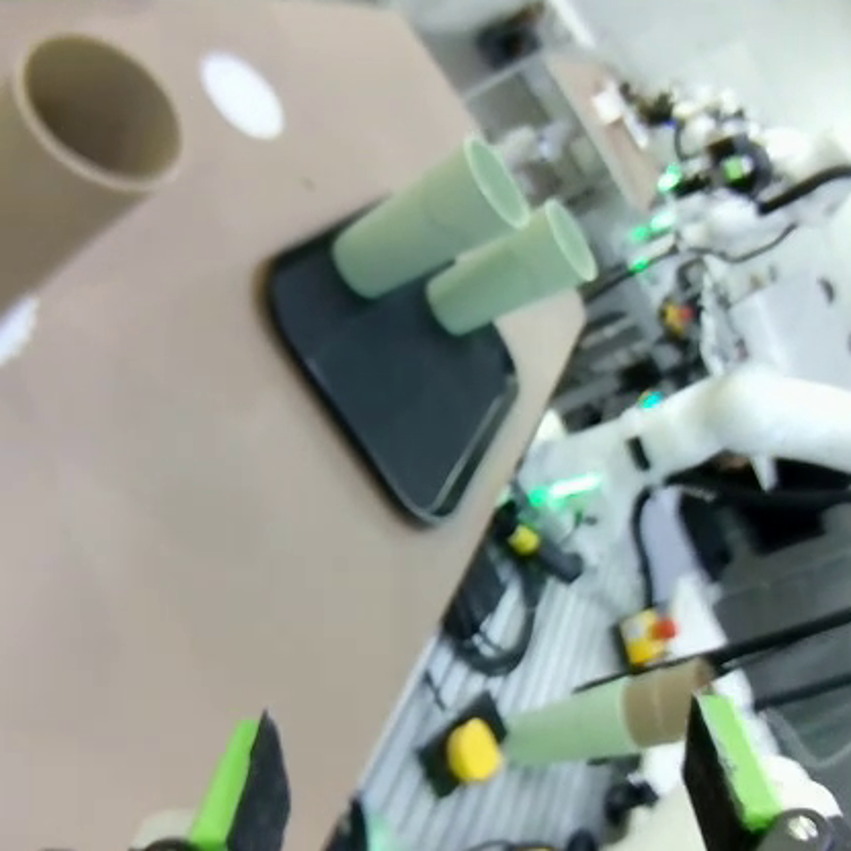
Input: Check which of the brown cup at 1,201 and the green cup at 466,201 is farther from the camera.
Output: the green cup
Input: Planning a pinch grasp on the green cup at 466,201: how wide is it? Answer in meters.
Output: 0.071 m
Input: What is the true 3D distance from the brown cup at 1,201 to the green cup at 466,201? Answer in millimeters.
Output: 394 mm
